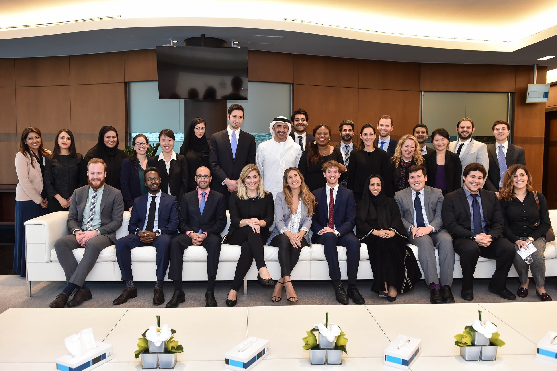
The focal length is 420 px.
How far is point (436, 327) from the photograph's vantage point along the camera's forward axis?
258 cm

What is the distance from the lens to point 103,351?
2143 millimetres

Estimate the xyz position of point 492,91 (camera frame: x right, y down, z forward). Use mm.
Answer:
(4335, -1905, 8562)

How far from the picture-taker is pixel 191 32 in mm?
6395

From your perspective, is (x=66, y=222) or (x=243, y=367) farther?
(x=66, y=222)

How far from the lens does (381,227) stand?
14.9 ft

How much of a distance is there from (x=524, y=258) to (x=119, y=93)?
696 cm

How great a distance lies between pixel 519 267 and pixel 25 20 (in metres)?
7.93

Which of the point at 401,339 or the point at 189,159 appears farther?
the point at 189,159

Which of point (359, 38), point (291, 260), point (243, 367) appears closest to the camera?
point (243, 367)

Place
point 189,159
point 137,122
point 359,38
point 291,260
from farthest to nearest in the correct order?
point 137,122 → point 359,38 → point 189,159 → point 291,260

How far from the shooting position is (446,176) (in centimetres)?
511

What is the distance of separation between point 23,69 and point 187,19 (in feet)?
13.9

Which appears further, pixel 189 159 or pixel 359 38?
pixel 359 38

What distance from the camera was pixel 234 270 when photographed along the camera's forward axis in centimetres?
436

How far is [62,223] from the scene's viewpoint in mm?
4523

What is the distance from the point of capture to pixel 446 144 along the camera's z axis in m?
5.13

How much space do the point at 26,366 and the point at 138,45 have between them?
6.19m

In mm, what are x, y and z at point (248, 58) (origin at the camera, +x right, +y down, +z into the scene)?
(-538, -2270, 7598)

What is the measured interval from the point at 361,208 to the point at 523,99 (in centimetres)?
606

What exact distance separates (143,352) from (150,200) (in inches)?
103

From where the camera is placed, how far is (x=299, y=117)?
17.5ft

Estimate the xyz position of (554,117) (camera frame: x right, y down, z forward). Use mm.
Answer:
(6542, -1618, 10023)
